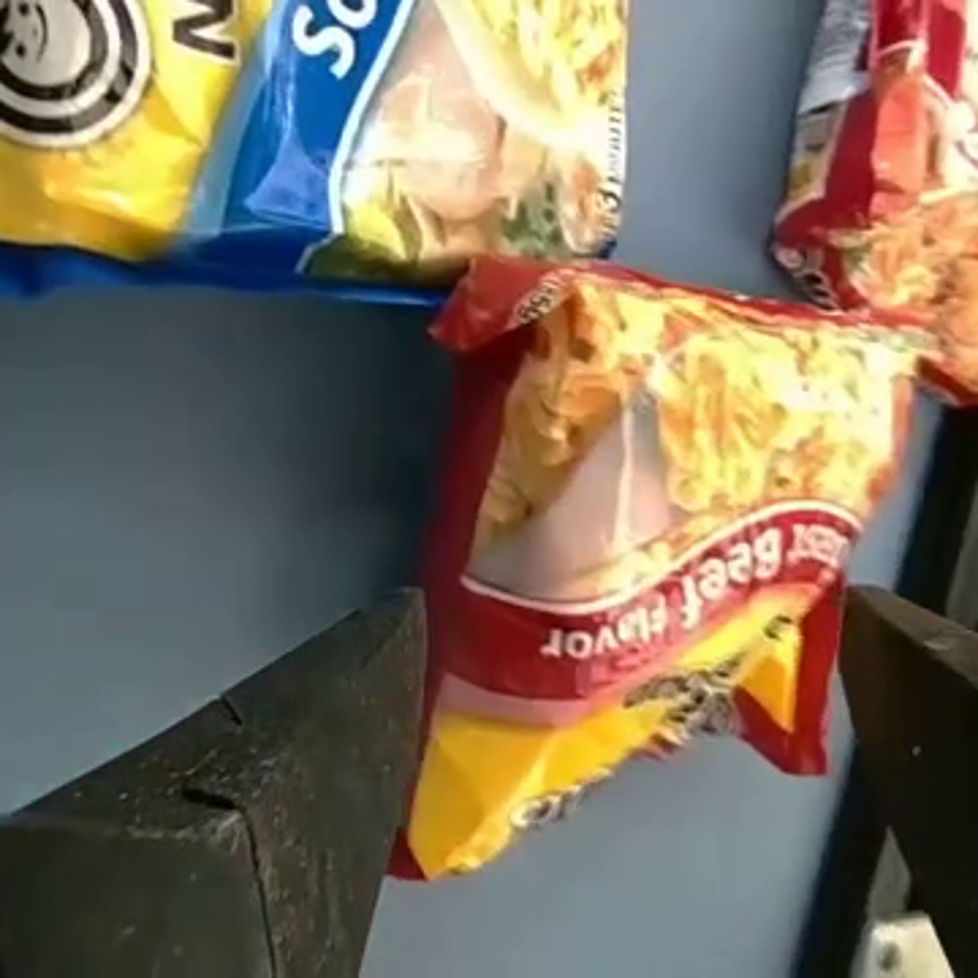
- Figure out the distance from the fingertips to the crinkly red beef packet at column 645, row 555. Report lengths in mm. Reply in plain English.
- 29 millimeters, roughly.
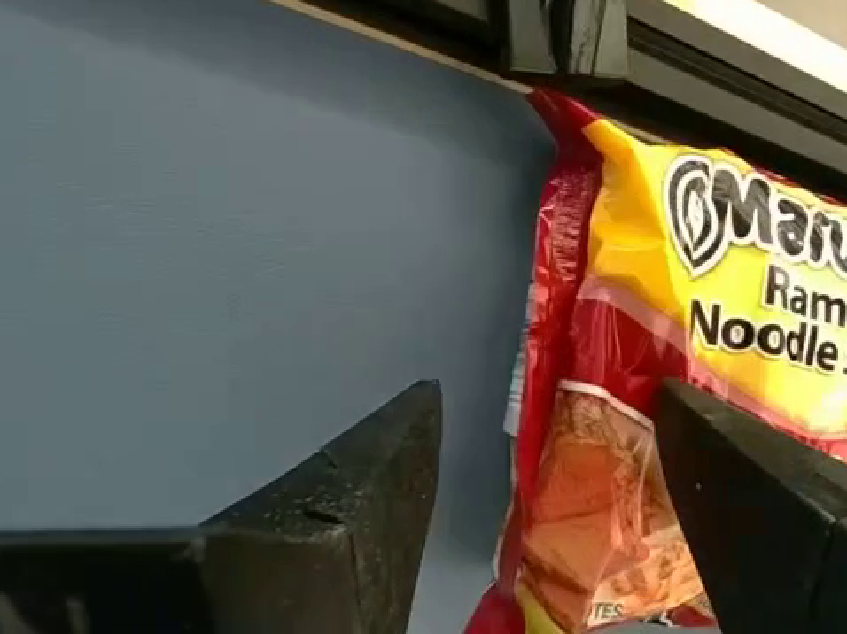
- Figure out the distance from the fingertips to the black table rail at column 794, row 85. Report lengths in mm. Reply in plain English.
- 110 millimeters, roughly.
